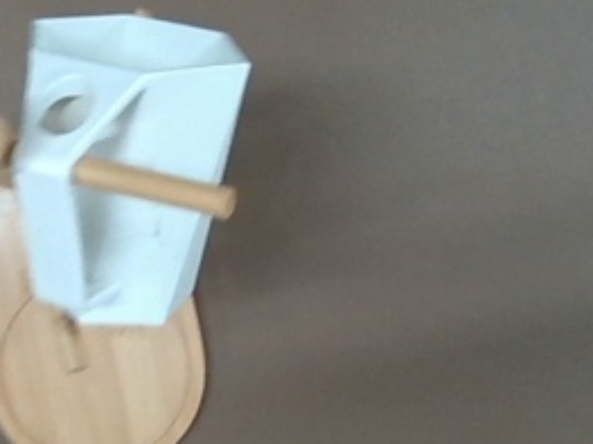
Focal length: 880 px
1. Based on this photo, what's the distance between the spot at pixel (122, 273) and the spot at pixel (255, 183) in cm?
23.8 cm
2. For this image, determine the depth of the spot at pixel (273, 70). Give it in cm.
55.3 cm
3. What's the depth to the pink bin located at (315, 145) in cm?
No pink bin in view, so I can't say.
